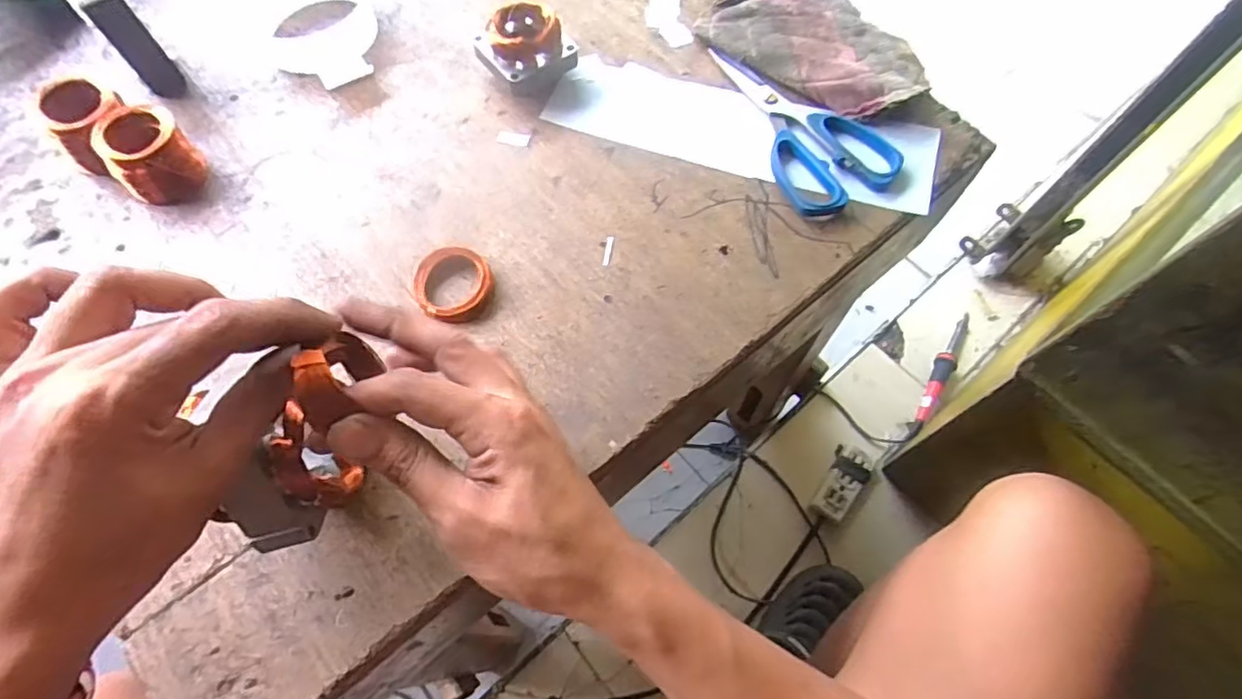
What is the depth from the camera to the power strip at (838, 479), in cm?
82.5
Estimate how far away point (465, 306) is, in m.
0.390
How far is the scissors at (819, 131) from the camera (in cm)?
46.3
